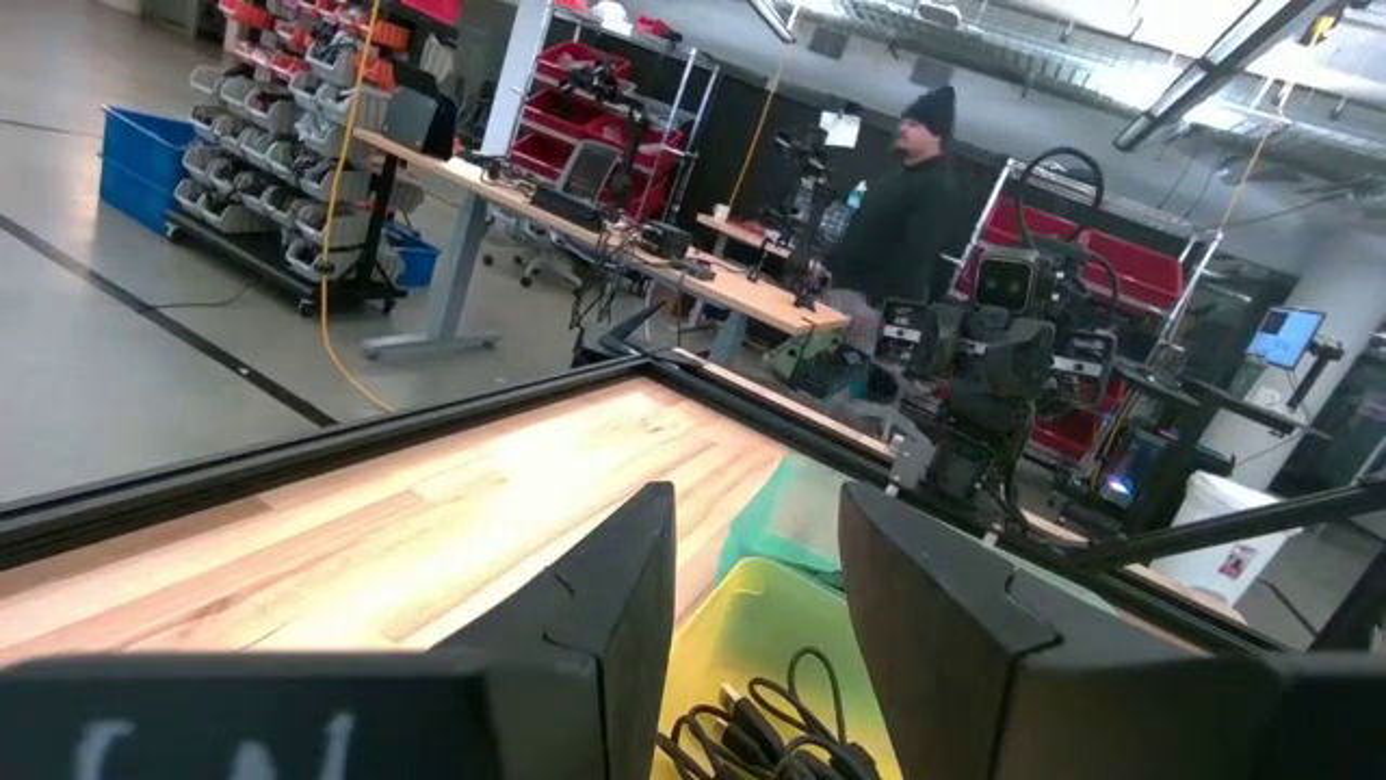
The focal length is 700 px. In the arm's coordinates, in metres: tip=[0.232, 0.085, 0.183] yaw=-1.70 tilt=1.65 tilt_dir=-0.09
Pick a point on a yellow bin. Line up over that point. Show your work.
Yellow bin: pixel (772, 614)
Where the gripper would land: below the picture
Gap right in the picture ≈ 0.084 m
Gap up in the picture ≈ 0.233 m
Picture right, in the arm's axes = (cos(yaw), sin(yaw)) = (cos(-1.70), sin(-1.70)) = (-0.129, -0.992)
Picture up, in the arm's axes = (-sin(yaw), cos(yaw)) = (0.992, -0.129)
Move = gap right × picture right + gap up × picture up = 0.084 × (-0.129, -0.992) + 0.233 × (0.992, -0.129) = (0.220, -0.113) m
New position = tip + move = (0.232, 0.085) + (0.220, -0.113) = (0.452, -0.028) m
Distance to move = √(0.220² + (-0.113)²) = 0.247 m
Lined up before the move (within 0.02 m)? 0.247 ≥ 0.02, so no
